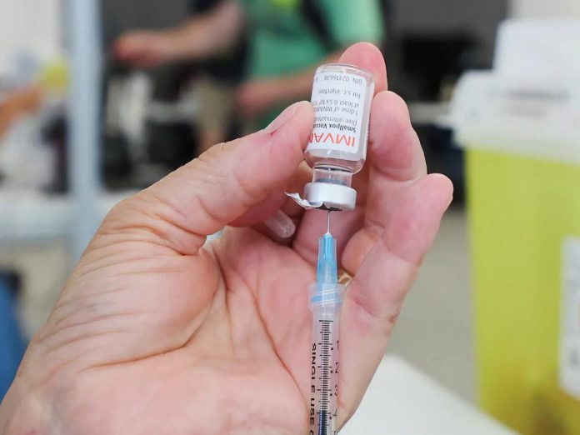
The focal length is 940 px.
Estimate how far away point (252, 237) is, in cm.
26.7
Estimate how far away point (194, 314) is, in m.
0.247
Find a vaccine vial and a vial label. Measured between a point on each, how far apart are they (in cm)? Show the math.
Vaccine vial: at (338, 133), depth ≈ 22.8 cm
Vial label: at (338, 112), depth ≈ 22.8 cm
Difference across the image ≈ 0.5 cm
Depth difference = 22.8 - 22.8 = 0.0 cm
Straight-line distance = √(difference across the image² + depth difference²) = √(0.5² + 0.0²) = 0.5 cm
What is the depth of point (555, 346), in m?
0.287
